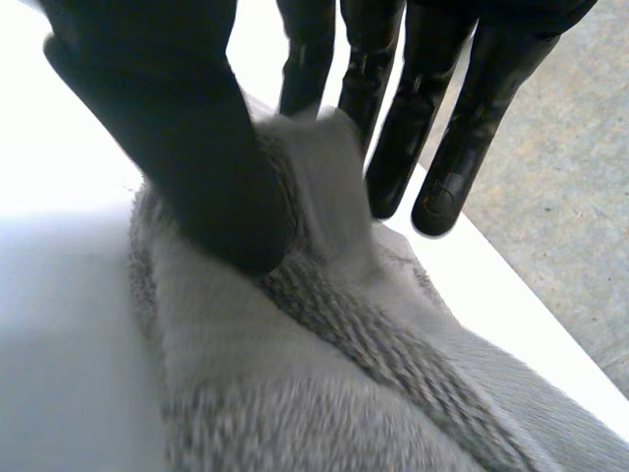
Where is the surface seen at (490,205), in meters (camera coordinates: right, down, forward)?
(0.310, -0.048, 0.666)

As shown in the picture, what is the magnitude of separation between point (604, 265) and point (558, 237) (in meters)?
0.070

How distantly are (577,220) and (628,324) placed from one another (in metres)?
0.154

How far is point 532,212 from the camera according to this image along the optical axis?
2.015 feet

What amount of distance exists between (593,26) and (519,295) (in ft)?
1.474

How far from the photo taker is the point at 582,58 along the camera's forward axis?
611mm

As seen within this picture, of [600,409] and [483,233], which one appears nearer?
[600,409]

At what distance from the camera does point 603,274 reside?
1.735 feet

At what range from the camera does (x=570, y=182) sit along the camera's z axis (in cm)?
58.4

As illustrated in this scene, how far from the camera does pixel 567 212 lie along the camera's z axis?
57.8 cm

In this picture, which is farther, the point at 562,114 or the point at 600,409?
the point at 562,114

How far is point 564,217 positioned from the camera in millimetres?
579

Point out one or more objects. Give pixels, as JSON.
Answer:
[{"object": "towel", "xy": [324, 374]}]

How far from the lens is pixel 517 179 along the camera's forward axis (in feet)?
2.108

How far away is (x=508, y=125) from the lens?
67.4cm

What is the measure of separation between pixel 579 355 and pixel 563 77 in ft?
1.434

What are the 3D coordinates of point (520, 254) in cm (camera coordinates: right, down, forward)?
(33.4, 3.4, 61.3)
